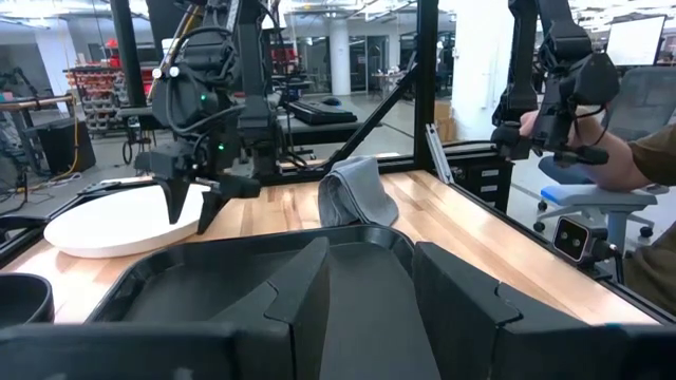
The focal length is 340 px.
The TCP must translate sideways to align with the tray at pixel (176, 288), by 20.5 centimeters left.
The vertical component of the black bowl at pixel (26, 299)'s offset from the gripper axis, in the wrist image, is 13.9 centimeters down.
Right now, the grey napkin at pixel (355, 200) is 43.0 centimeters from the gripper tips.
To be in line with the black bowl, the fingertips should slide 29.4 centimeters left.
In end-effector coordinates, the vertical delta from the gripper's pointing axis to the tray at pixel (176, 288) is 18.8 centimeters down.
In the pointing direction, the distance still to close between the jaws and the tray at pixel (176, 288) is 24.2 centimeters.
